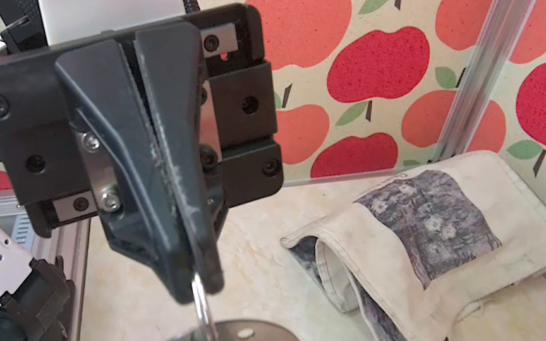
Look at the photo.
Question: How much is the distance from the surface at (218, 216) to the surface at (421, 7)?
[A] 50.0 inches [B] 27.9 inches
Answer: [B]

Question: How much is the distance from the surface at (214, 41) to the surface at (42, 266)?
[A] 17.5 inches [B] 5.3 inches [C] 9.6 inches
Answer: [A]

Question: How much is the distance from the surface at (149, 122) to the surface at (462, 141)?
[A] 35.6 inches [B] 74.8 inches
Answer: [A]

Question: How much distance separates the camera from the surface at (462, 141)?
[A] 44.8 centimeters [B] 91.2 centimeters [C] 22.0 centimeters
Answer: [B]

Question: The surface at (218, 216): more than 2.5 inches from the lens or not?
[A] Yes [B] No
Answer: [A]

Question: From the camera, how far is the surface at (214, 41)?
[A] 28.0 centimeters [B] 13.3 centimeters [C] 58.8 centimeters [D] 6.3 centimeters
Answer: [B]

